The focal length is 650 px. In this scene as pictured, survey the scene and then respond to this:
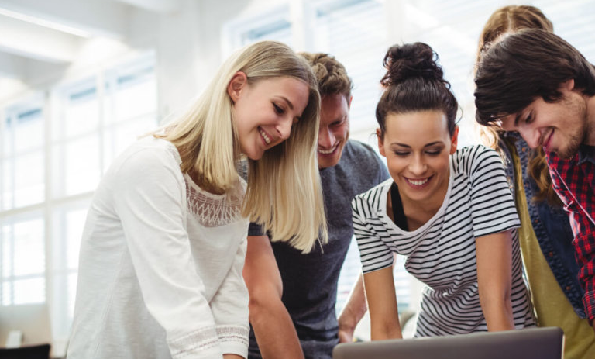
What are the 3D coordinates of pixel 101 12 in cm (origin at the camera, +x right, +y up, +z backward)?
(-204, 174, -683)

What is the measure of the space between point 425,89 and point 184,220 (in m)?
0.67

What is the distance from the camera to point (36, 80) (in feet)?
27.0

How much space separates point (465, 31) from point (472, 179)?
3.62 m

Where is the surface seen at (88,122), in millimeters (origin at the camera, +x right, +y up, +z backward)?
(-2492, 685, -7857)

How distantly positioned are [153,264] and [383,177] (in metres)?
1.29

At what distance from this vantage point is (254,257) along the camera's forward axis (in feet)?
5.90

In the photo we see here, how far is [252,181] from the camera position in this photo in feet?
5.36

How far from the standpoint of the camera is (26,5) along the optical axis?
6078mm

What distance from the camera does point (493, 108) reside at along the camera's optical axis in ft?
4.67

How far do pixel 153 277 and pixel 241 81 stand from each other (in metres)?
0.53

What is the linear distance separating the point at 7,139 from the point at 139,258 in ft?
27.5

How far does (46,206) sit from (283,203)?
693 cm

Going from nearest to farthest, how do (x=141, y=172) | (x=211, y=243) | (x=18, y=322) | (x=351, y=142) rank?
(x=141, y=172) → (x=211, y=243) → (x=351, y=142) → (x=18, y=322)

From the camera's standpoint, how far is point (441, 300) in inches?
66.9

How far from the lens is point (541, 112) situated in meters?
1.39

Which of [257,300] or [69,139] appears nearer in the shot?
[257,300]

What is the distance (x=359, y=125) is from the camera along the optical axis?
5.50 meters

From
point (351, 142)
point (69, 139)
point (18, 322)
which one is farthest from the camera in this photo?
point (69, 139)

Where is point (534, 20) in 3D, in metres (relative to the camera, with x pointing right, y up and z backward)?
(0.69, 0.46, -1.87)

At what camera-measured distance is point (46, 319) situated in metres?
4.86

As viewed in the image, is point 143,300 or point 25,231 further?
point 25,231

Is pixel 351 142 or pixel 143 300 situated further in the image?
pixel 351 142
